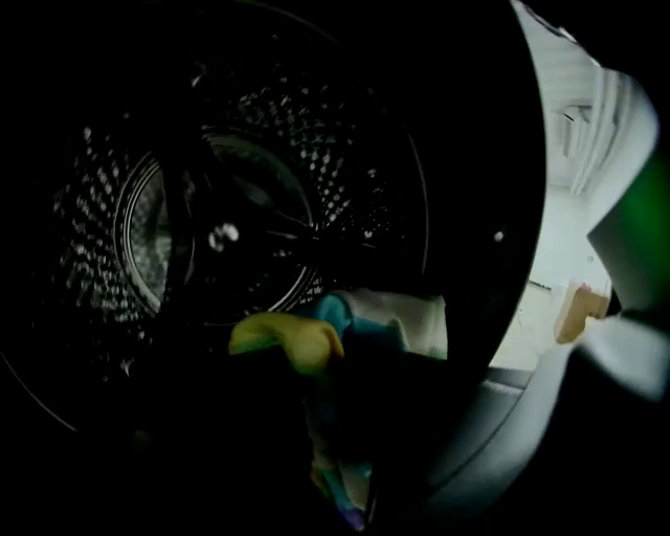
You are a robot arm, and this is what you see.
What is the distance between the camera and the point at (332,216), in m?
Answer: 0.391 m
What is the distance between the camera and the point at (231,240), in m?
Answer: 0.364 m
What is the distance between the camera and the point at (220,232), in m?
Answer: 0.338 m
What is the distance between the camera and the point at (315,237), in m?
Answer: 0.465 m
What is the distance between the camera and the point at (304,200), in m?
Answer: 0.426 m
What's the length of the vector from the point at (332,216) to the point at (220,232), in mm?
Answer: 285 mm
